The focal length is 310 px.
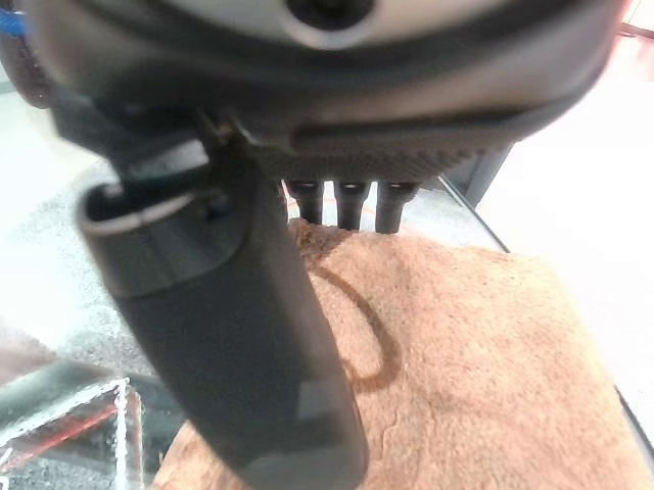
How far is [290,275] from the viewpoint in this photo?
0.067 metres

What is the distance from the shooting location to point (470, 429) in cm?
10.7

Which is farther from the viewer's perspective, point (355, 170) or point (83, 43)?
point (355, 170)

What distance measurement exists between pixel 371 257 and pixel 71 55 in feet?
0.370

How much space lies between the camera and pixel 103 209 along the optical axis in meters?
0.051

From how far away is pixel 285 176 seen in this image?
0.071 metres

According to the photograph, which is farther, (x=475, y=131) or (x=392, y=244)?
(x=392, y=244)

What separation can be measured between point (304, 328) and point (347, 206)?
0.269 ft

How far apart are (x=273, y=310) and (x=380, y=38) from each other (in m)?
0.051

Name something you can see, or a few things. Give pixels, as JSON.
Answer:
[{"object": "cloth", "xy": [460, 346]}]

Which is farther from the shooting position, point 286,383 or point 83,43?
point 286,383

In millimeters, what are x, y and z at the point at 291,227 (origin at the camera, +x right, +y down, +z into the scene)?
(-17, -14, 148)

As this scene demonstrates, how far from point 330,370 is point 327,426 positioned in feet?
0.047

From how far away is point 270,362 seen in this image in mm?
66

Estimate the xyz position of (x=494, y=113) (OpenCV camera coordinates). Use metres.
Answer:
(0.030, -0.026, 0.055)

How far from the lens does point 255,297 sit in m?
0.060

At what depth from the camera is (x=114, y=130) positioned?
0.173 ft

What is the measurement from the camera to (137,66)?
4.7cm
